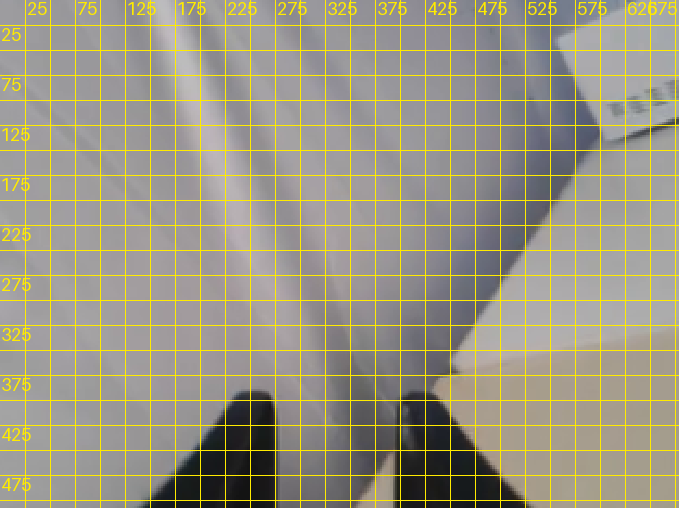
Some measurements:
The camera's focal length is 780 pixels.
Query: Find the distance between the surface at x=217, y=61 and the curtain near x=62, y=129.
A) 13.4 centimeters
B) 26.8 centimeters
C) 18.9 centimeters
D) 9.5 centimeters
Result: B
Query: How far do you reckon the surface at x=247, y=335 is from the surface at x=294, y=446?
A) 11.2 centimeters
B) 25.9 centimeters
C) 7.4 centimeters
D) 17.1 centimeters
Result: D
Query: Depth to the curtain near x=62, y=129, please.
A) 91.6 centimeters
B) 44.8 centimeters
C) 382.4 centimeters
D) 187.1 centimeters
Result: A
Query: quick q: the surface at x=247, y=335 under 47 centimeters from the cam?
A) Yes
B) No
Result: B
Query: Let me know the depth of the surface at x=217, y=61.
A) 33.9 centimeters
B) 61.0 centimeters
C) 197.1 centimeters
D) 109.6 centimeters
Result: D
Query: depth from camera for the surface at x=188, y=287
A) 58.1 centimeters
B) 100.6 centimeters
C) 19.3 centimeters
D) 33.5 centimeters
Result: B
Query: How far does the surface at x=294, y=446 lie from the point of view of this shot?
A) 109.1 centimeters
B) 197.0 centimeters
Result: A
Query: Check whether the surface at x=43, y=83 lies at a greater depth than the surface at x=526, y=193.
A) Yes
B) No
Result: B
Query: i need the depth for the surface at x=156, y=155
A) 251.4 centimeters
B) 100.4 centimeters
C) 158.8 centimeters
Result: B
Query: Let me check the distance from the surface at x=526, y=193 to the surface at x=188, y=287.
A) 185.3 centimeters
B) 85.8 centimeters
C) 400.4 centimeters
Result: B
